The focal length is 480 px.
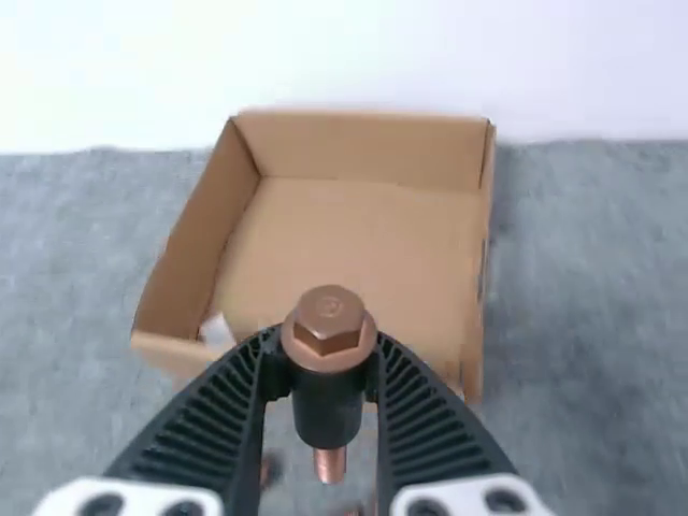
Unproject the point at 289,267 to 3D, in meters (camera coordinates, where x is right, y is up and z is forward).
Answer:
(-0.049, -0.007, 0.365)

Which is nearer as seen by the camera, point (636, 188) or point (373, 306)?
point (373, 306)

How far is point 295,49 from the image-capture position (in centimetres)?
36.5

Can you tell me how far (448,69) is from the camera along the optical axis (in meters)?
0.362

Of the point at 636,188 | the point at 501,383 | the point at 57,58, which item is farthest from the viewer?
the point at 57,58

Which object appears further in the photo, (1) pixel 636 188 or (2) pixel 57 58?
(2) pixel 57 58

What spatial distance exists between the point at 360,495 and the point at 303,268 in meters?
0.159

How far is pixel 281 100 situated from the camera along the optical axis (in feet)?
1.323

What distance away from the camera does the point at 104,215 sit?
42.3 cm

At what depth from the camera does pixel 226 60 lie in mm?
378

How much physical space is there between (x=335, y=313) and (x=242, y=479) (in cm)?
4.1

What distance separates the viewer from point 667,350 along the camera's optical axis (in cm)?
29.6

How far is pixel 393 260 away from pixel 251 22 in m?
0.201

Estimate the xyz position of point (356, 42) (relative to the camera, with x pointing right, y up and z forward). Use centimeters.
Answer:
(0.1, 15.7, 35.4)

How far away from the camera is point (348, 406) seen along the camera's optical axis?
0.123 m

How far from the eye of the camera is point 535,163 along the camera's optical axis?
1.282 feet

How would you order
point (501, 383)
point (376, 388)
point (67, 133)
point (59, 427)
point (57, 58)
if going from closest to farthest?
point (376, 388) < point (501, 383) < point (59, 427) < point (57, 58) < point (67, 133)

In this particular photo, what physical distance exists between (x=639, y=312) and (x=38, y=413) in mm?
403

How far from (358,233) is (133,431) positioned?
0.669 ft

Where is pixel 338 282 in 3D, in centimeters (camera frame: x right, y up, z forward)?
(-1.2, -1.7, 35.2)

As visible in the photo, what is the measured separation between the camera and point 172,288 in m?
0.311

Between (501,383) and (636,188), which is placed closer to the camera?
(501,383)
